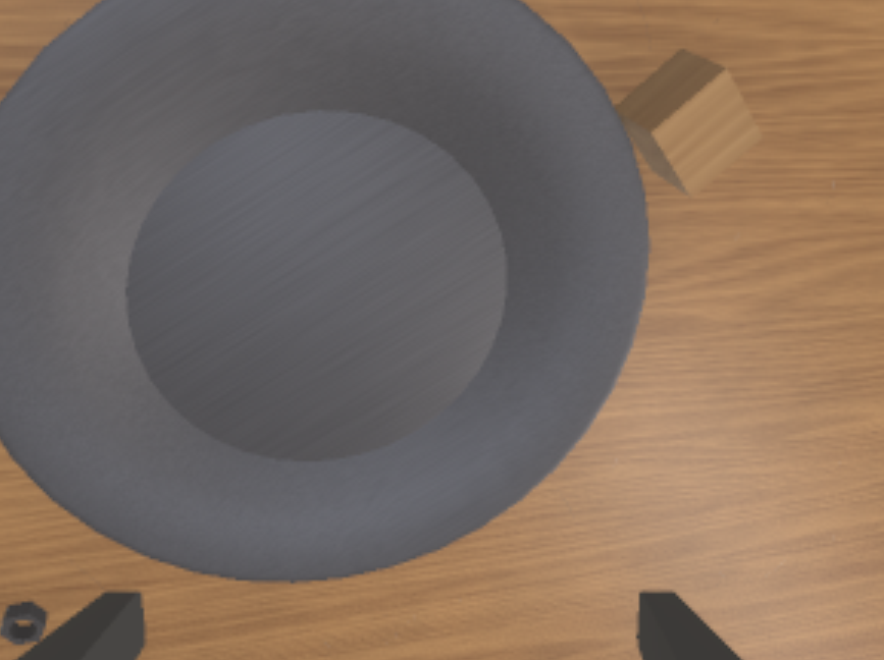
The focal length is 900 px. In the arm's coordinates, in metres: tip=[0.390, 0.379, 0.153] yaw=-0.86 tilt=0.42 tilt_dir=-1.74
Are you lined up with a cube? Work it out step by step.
Cube: at (689, 120)
Going straight down, the gripper lands at: (261, 202)
Gap right in the image ≈ 0.146 m
Gap up in the image ≈ 0.024 m
Image right, in the arm's axes = (cos(yaw), sin(yaw)) = (cos(-0.86), sin(-0.86)) = (0.652, -0.758)
Image up, in the arm's axes = (-sin(yaw), cos(yaw)) = (0.758, 0.652)
Move = gap right · image right + gap up · image up = 0.146 · (0.652, -0.758) + 0.024 · (0.758, 0.652) = (0.113, -0.095) m
Target = tip + move = (0.390, 0.379) + (0.113, -0.095) = (0.503, 0.284) m
Distance to move = √(0.113² + (-0.095)²) = 0.148 m
Lined up (within 0.02 m)? 0.148 ≥ 0.02, so no
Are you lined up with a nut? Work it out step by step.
Nut: at (19, 630)
Going straight down, the gripper lands at: (261, 202)
Gap right in the image ≈ -0.124 m
Gap up in the image ≈ -0.177 m
Image right, in the arm's axes = (cos(yaw), sin(yaw)) = (cos(-0.86), sin(-0.86)) = (0.652, -0.758)
Image up, in the arm's axes = (-sin(yaw), cos(yaw)) = (0.758, 0.652)
Move = gap right · image right + gap up · image up = -0.124 · (0.652, -0.758) + (-0.177) · (0.758, 0.652) = (-0.215, -0.021) m
Target = tip + move = (0.390, 0.379) + (-0.215, -0.021) = (0.175, 0.358) m
Distance to move = √((-0.215)² + (-0.021)²) = 0.216 m
Lined up (within 0.02 m)? 0.216 ≥ 0.02, so no
